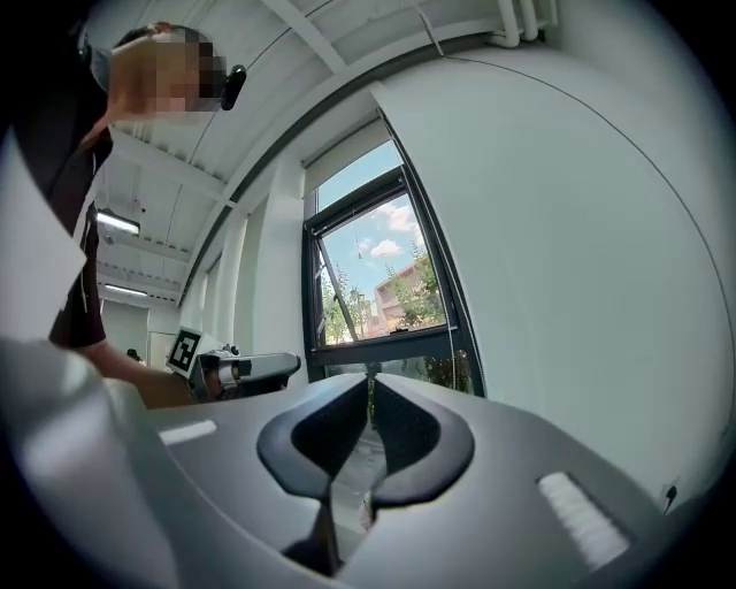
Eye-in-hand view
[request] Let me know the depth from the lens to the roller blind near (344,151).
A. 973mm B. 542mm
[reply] A.
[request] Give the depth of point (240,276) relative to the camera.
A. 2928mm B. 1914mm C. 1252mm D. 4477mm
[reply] C.
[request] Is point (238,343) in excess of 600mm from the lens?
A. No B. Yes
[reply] B.
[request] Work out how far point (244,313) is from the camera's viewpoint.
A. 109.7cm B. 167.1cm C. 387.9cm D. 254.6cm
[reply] A.
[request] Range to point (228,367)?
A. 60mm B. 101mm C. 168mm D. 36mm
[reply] C.
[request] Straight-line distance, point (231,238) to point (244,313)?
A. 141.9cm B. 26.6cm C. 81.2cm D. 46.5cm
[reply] C.
